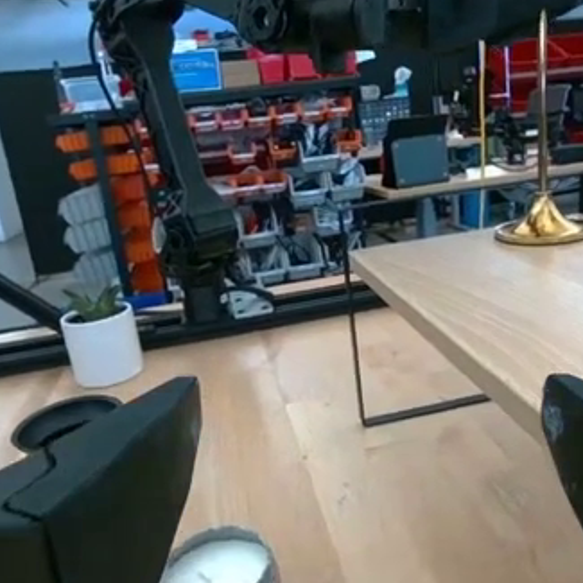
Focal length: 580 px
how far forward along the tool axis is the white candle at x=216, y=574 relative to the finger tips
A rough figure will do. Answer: 13 centimeters in the pointing direction.
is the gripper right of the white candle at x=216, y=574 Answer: Yes
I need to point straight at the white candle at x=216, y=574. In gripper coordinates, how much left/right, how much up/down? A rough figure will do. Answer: Move 6 centimeters to the left and 18 centimeters down.
